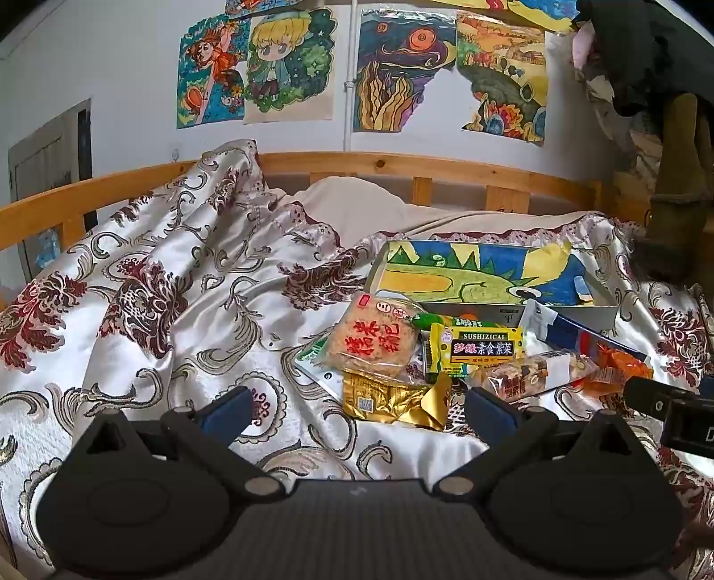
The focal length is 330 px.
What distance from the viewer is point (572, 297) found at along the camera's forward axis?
0.436 m

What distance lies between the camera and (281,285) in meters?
0.427

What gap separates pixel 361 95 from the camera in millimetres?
731

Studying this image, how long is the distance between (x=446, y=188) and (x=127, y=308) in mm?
737

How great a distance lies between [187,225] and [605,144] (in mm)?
1048

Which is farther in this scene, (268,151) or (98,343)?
(268,151)

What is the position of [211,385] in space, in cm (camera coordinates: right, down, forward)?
(-13.2, 6.6, 26.8)

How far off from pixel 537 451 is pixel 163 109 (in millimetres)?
1183

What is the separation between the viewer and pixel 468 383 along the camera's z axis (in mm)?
309

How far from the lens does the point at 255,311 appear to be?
37.3 cm

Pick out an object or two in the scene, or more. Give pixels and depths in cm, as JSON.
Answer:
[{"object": "gold foil packet", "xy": [393, 399], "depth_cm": 28.1}, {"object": "wooden bed rail", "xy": [402, 163], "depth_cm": 74.5}, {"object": "yellow seaweed packet", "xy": [476, 348], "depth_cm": 31.8}, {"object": "patterned satin bedspread", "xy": [188, 321], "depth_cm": 33.7}, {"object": "beige pillow", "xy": [357, 201], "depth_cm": 71.5}, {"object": "rice cracker packet", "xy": [373, 341], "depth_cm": 30.6}]

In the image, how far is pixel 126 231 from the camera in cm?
40.5

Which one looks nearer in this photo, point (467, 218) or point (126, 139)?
point (467, 218)

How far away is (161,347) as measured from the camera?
295mm

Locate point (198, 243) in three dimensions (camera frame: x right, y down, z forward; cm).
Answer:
(-22.7, -9.4, 42.2)

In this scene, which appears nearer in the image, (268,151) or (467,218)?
(467,218)

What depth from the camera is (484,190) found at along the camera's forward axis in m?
0.756

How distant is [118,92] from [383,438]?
1338mm
